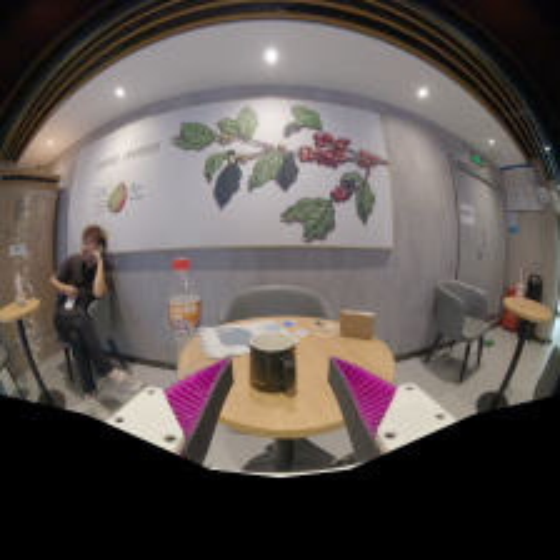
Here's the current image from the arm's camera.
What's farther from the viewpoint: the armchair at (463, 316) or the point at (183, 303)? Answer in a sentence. Of the armchair at (463, 316) and the point at (183, 303), the one with the larger depth is the armchair.
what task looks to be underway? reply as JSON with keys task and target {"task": "probably reaching for or placing a mug on the table", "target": "dark mug"}
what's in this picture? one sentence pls A fisheye view of a café-style room, with a two-jawed gripper facing a round wooden table that has a dark mug and a red-capped bottle on it.
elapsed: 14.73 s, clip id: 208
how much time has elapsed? 14.73 s have elapsed.
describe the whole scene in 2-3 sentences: A gripper with magenta ribbed pads is in front of a round wooden table holding a dark mug, a red-capped bottle, some papers and a small brown object. Grey chairs stand around the room, and a person in dark clothes sits on the left. A big coffee plant illustration covers much of the back wall, and there's a grey door on the right.
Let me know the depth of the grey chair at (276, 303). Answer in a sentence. In camera coordinates, the grey chair at (276, 303) has a depth of 1.373 m.
